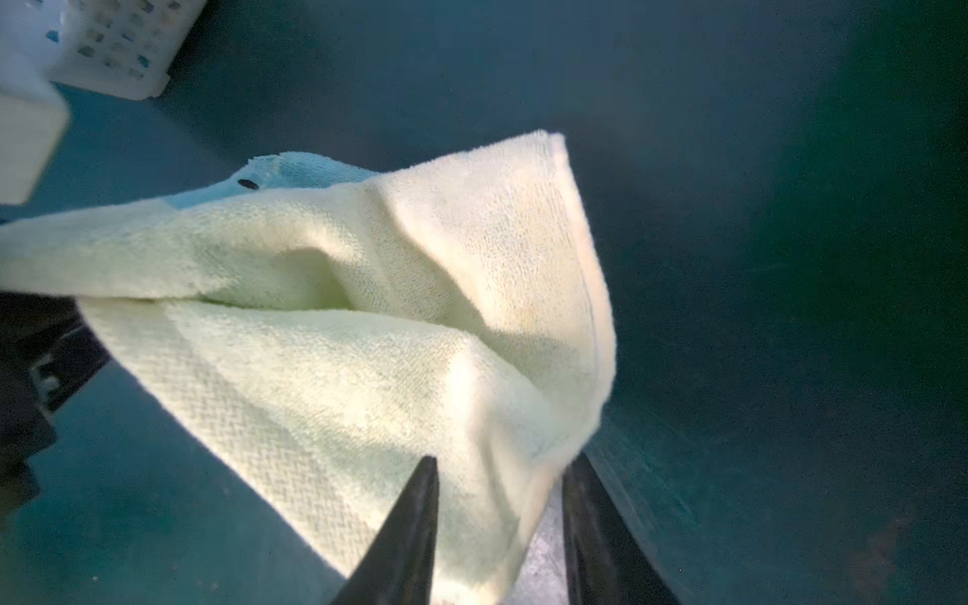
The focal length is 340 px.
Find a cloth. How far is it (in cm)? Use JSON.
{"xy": [364, 324], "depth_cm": 12.6}
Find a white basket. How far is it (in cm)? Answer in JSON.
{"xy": [119, 39], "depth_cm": 21.5}
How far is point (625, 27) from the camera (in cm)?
16.7
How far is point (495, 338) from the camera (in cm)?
14.1
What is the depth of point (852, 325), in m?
0.131
